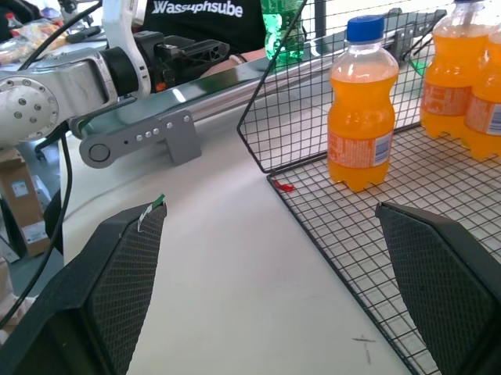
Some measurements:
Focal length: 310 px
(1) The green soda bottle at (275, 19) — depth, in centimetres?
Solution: I'd say 44.9 centimetres.
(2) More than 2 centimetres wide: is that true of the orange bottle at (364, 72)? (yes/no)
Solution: Yes
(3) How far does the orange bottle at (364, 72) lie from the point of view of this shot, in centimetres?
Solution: Somewhere near 25.9 centimetres.
